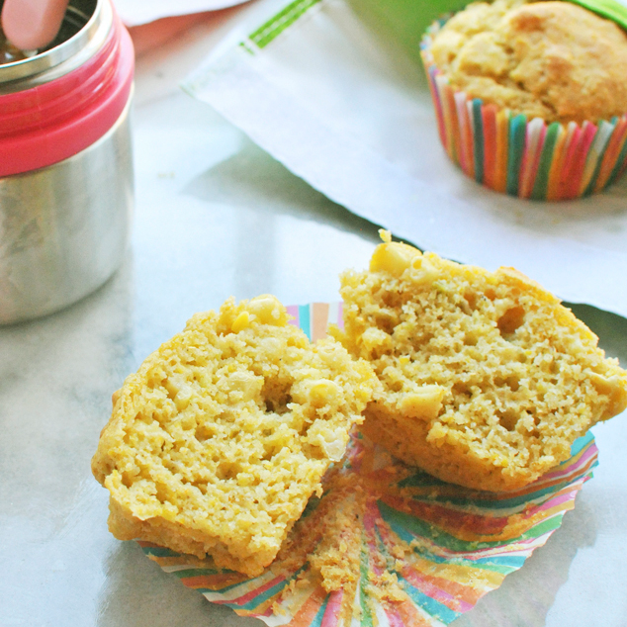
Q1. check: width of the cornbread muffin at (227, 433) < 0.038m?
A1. no

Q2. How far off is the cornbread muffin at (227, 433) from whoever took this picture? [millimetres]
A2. 379

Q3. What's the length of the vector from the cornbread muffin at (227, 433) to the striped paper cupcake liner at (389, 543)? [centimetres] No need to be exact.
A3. 5

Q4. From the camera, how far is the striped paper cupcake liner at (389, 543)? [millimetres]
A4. 382

